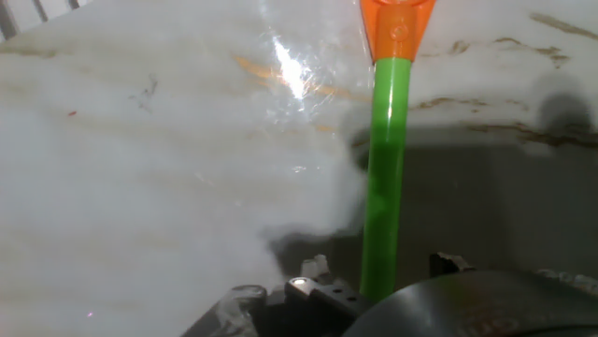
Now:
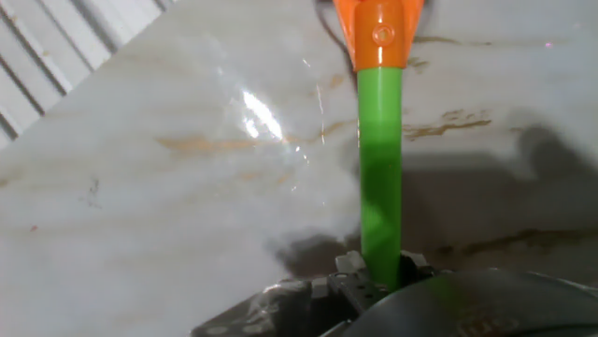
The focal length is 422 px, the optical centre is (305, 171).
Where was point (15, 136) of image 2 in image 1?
[76, 6]
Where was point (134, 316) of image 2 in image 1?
[155, 239]
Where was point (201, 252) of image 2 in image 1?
[245, 193]
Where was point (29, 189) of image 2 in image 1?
[77, 69]
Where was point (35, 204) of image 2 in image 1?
[79, 88]
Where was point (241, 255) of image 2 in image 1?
[287, 209]
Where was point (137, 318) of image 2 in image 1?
[159, 242]
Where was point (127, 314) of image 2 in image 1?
[149, 234]
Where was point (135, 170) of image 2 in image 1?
[198, 83]
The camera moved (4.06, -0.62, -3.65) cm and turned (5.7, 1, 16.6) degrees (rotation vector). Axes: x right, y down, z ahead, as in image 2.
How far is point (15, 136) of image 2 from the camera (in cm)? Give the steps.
In image 1: (76, 6)
Lens distortion: small
Without the rotation = (76, 6) rotated by (-5.7, -1, -16.6) degrees = (41, 122)
Disparity in x = 41 − 15 = 26 px
Pixels from centre = 41 − 305 = -264 px
Depth = (focal length × move right − pixels from centre × move ahead) ÷ disparity = (422 × 4.06 − (-264) × (-3.65)) ÷ 26 = (1713.32 − 963.6) ÷ 26 = 749.72 ÷ 26 = 28.8 cm
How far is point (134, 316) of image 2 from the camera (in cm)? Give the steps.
In image 1: (155, 239)
Lens distortion: small
Without the rotation = (155, 239) rotated by (-5.7, -1, -16.6) degrees = (175, 326)
Disparity in x = 175 − 134 = 41 px
Pixels from centre = 175 − 305 = -130 px
Depth = (focal length × move right − pixels from centre × move ahead) ÷ disparity = (422 × 4.06 − (-130) × (-3.65)) ÷ 41 = (1713.32 − 474.5) ÷ 41 = 1238.82 ÷ 41 = 30.2 cm
